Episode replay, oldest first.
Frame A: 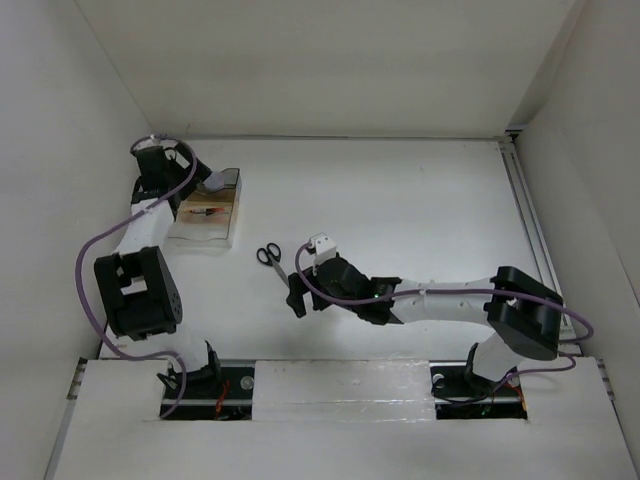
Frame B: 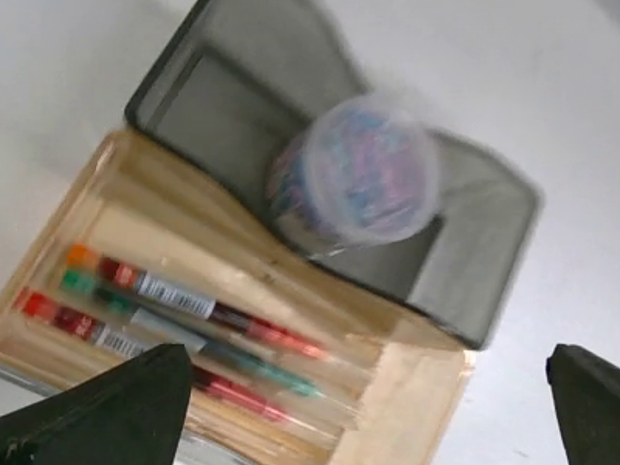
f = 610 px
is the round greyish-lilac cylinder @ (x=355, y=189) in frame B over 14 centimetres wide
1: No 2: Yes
1: No
